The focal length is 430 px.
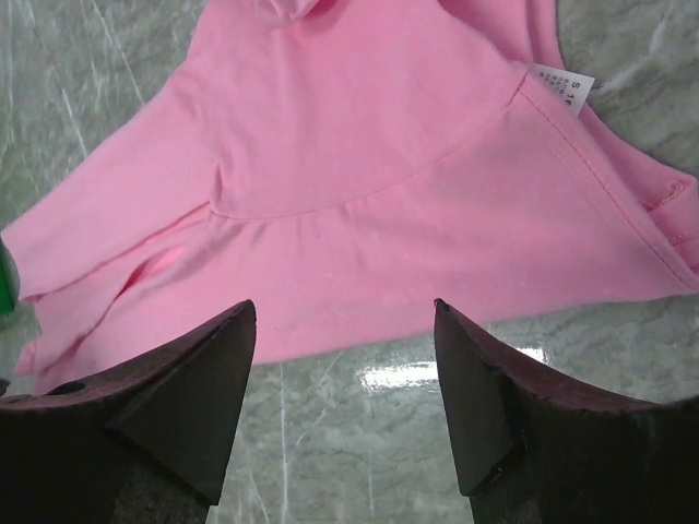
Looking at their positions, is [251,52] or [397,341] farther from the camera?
[251,52]

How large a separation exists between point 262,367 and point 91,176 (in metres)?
0.259

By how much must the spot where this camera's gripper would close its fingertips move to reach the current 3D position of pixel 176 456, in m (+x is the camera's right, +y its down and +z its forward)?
(-0.031, 0.021, -0.063)

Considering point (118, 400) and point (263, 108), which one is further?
point (263, 108)

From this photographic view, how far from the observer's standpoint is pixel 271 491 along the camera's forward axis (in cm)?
33.2

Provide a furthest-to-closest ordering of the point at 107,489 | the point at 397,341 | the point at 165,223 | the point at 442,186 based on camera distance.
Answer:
the point at 165,223
the point at 397,341
the point at 442,186
the point at 107,489

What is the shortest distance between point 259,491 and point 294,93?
0.985ft

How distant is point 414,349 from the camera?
0.802 feet

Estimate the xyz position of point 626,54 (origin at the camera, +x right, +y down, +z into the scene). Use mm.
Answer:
(108, -83, 172)

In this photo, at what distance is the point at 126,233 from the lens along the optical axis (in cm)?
39.0

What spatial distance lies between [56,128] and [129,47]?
0.157 m

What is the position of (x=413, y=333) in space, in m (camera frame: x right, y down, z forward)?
(0.031, 0.042, 0.243)

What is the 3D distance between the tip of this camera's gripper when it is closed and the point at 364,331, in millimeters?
114

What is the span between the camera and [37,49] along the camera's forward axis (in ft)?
1.436

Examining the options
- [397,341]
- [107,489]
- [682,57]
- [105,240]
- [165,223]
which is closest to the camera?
[107,489]

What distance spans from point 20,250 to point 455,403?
596 mm

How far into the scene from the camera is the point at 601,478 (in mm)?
52

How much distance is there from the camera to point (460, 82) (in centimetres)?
19.6

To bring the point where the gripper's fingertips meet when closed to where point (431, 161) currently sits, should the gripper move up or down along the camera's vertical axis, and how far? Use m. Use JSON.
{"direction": "up", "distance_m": 0.068}

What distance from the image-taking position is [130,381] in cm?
8.0

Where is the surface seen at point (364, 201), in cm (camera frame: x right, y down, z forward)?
(0.3, -3.2, 23.9)

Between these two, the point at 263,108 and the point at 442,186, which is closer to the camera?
the point at 442,186

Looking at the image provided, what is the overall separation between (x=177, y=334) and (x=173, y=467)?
12.09 inches

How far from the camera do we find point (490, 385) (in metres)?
0.084

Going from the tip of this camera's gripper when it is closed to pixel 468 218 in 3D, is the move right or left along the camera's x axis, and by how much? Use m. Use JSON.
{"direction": "right", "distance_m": 0.060}

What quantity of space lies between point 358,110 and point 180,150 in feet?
0.558

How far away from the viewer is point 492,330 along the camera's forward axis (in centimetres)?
21.9
